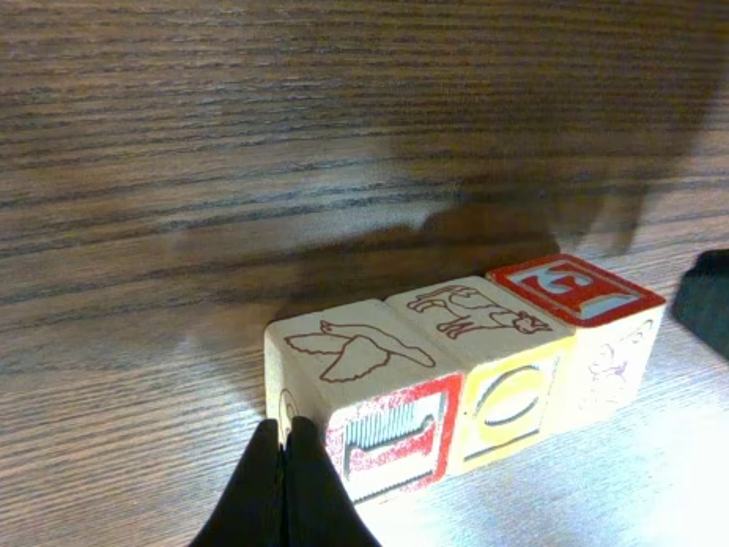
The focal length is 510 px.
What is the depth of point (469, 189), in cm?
12.1
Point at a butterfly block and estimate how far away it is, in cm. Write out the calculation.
Pixel: (359, 375)
Opposite edges: (344, 305), (386, 491)
Size in pixels = √((386 − 344)² + (491 − 305)²) = 191 px
True size ≈ 4.0 cm
Distance from the camera = focal length × true size / size in pixels = 510 × 4.0 / 191 = 10.7 cm
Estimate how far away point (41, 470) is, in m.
0.105
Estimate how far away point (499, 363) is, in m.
0.103
